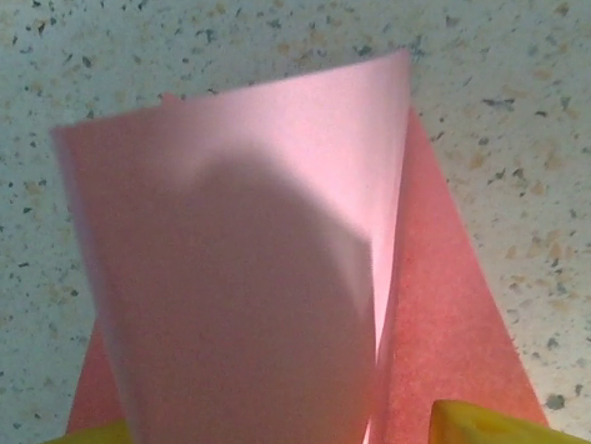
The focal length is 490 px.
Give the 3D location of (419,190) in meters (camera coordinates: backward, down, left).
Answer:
(-0.111, -0.007, -0.028)

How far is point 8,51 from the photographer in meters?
0.144

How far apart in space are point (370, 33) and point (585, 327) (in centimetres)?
8.2

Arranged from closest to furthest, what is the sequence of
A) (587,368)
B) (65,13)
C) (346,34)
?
1. (587,368)
2. (346,34)
3. (65,13)

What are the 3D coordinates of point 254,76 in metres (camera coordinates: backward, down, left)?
(-0.124, -0.036, 0.010)

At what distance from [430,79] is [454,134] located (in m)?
0.014

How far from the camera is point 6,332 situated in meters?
0.135

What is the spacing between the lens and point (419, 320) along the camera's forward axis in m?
0.108

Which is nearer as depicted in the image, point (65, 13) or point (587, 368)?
point (587, 368)

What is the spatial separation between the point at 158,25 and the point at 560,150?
105 millimetres

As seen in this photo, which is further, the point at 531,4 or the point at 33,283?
the point at 33,283

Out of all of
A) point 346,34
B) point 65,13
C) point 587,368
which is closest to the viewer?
point 587,368

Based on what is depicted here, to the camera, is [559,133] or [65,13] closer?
[559,133]

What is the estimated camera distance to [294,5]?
12.4 cm

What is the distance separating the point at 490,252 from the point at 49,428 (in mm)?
121

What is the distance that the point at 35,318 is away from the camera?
0.133 metres

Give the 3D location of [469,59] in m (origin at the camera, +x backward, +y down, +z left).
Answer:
(-0.112, -0.037, -0.040)

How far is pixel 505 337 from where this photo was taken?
0.340 ft

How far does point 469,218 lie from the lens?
0.108 m

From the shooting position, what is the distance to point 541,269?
0.338 ft

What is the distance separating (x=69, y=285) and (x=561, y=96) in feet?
0.425

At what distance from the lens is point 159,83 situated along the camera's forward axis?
0.131 meters
